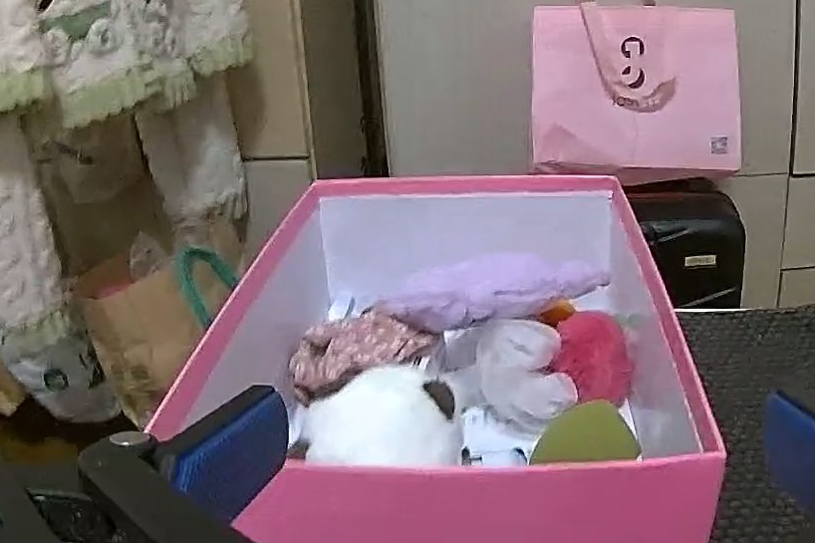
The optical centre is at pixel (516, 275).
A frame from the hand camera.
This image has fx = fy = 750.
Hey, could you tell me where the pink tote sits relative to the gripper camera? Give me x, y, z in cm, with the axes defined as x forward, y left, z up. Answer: (108.6, -17.3, 19.7)
